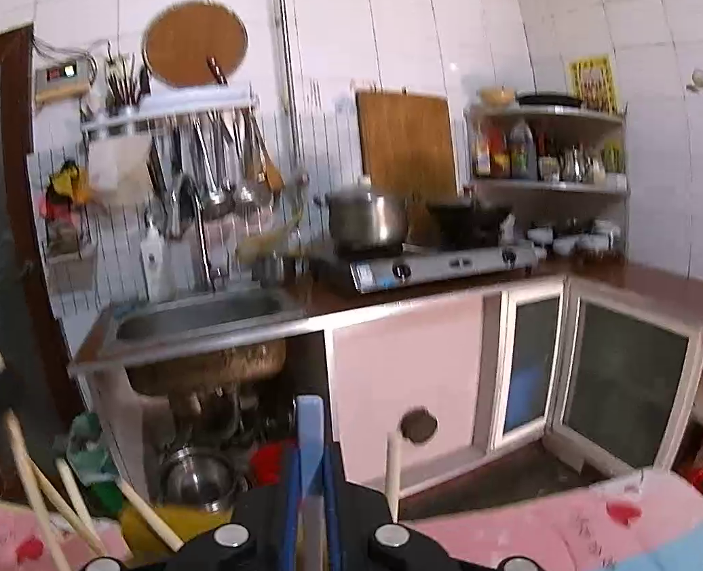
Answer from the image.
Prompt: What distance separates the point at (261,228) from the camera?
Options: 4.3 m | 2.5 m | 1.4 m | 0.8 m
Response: 1.4 m

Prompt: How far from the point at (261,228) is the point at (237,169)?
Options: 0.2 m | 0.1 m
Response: 0.2 m

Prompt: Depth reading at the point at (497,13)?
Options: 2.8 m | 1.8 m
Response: 1.8 m

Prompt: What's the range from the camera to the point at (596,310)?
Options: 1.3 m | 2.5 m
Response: 1.3 m

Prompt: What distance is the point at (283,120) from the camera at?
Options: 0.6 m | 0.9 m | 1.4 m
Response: 1.4 m

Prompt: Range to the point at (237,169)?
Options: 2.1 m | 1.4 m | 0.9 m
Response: 1.4 m

